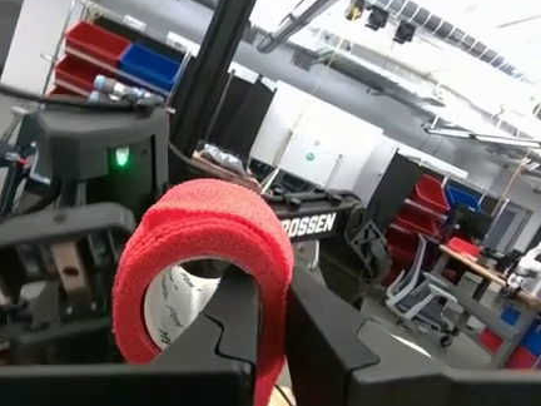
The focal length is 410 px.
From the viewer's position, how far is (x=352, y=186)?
500.2 cm

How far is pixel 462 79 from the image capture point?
177.10 inches

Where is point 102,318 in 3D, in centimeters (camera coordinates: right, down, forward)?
(-7.1, 4.9, 16.3)

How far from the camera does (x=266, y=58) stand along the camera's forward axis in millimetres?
4892

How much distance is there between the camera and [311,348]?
0.075 m

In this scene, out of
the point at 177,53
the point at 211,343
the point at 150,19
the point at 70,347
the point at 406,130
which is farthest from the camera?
the point at 406,130

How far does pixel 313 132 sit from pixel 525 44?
2.113m

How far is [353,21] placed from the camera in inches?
168.35

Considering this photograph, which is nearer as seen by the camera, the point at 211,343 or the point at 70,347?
the point at 211,343

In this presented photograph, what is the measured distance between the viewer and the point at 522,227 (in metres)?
4.841

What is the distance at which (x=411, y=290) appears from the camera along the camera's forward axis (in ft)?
11.604

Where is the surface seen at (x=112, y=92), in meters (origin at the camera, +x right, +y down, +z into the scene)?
(-0.869, -0.607, 2.152)

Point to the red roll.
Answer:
(199, 266)

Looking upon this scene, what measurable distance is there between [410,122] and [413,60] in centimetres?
96.4

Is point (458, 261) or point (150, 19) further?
point (150, 19)

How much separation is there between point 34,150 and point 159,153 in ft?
7.319

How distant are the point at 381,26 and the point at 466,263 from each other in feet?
8.099

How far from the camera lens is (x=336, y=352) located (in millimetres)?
64
